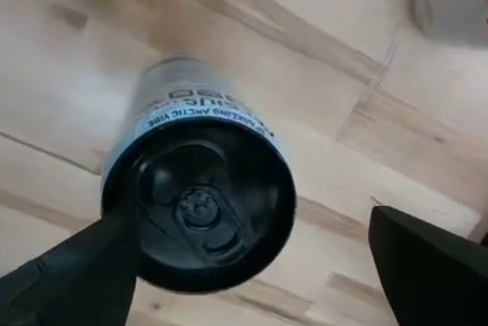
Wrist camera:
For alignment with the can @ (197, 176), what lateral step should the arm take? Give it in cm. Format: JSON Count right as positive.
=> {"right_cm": -1.8}
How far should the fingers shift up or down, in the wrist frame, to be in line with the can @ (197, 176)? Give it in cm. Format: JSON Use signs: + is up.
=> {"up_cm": 0.8}
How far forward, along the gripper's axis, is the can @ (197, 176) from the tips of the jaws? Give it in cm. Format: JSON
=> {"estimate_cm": 1.3}
